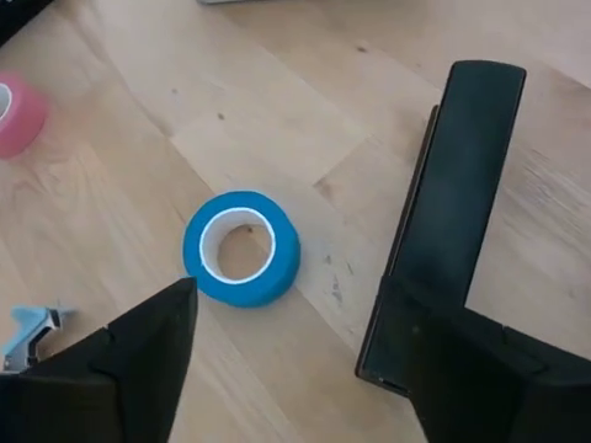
Gripper fingertips to the stapler located at (443, 234), straight line: more than 130 mm? (Y/N) -> N
Does the blue tape roll located at (240, 246) lie more than 300 mm away from the gripper's fingertips in a direct line? (Y/N) -> N
